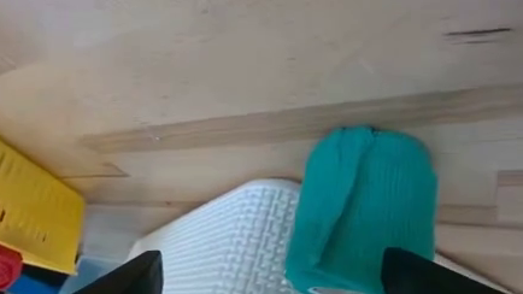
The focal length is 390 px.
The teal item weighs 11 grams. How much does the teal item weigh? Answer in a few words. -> 11 grams
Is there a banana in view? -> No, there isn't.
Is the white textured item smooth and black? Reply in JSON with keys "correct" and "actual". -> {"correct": false, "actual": "white and textured"}
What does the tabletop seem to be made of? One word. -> Wood
Do you know how far the fingertips are from the spot located at (362,213)? Use a full sentence. -> The distance from the fingertips to the spot located at (362,213) is 34 mm.
